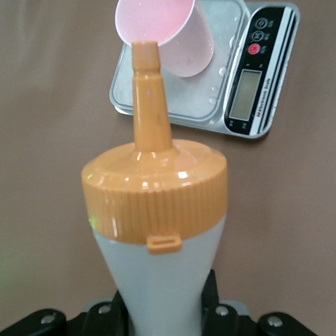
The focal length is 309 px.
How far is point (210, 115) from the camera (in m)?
0.326
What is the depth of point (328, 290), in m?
0.288
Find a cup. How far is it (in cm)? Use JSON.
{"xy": [167, 22], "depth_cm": 26.2}
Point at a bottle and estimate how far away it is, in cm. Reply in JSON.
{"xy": [155, 198], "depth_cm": 8.8}
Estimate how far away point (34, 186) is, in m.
0.463
